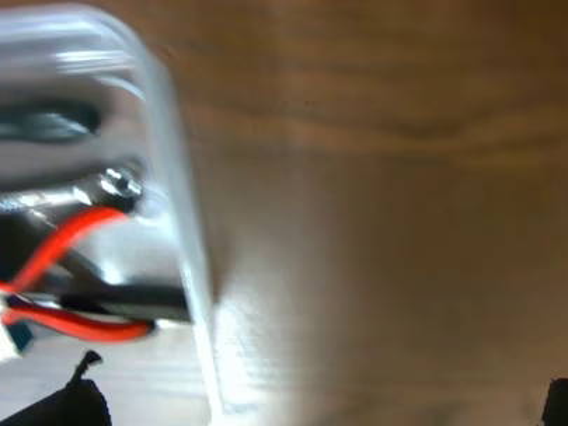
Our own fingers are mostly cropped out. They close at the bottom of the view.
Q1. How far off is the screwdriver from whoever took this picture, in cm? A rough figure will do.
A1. 23

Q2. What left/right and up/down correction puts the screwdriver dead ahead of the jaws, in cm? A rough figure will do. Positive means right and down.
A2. (-13, -4)

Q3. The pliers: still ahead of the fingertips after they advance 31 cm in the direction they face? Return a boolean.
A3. False

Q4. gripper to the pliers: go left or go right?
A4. left

